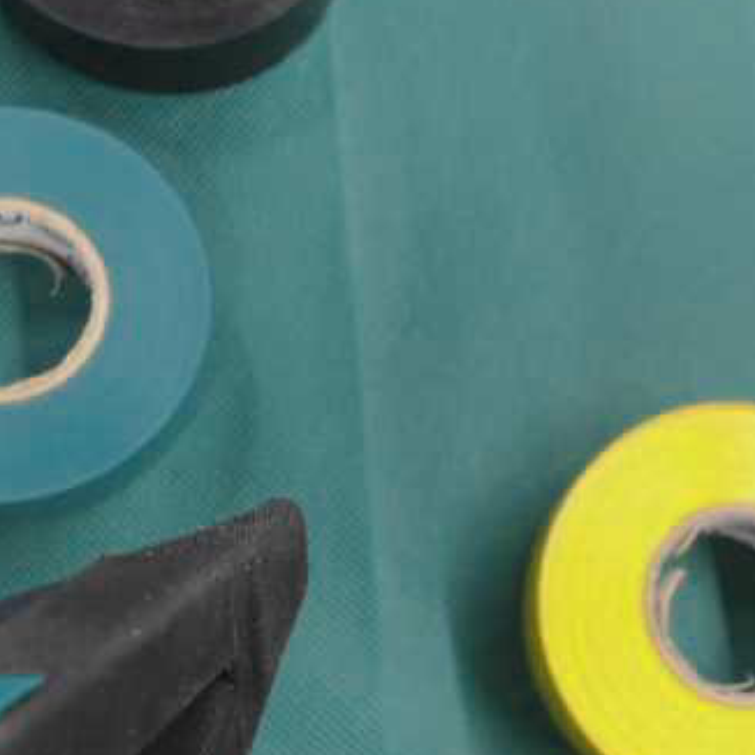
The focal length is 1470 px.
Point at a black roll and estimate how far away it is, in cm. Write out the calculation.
Location: (202, 15)
Opposite edges: (8, 11), (323, 11)
Apparent span = 323 - 8 = 315 px
Real span: about 5.8 cm
Distance = focal length * real span / apparent span = 1470 * 5.8 / 315 = 27.1 cm
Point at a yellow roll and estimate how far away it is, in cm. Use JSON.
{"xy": [742, 471], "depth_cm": 26.6}
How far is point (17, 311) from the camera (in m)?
0.268
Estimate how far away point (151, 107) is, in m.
0.282
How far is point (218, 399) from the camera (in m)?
0.271
